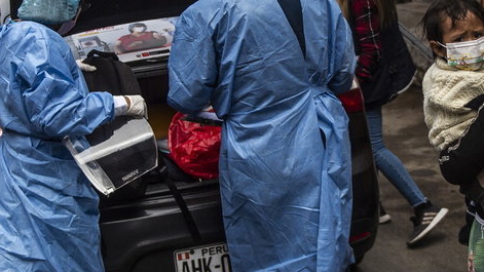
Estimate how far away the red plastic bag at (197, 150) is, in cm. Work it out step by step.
Edge pixels: (195, 120), (195, 178)
True span ≈ 23.6 cm
Span in pixels = 178 − 120 = 58 px
Focal length ≈ 1050 px
Depth = focal length × true span / span in pixels = 1050 × 23.6 / 58 = 427.2 cm
